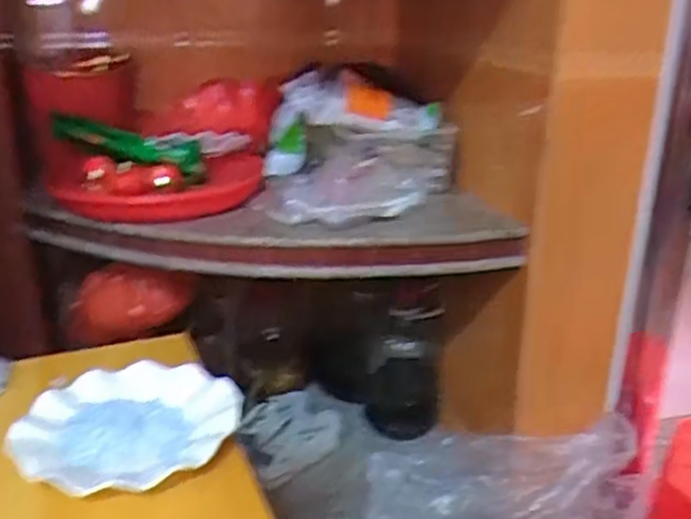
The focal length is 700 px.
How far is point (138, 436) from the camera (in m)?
0.616
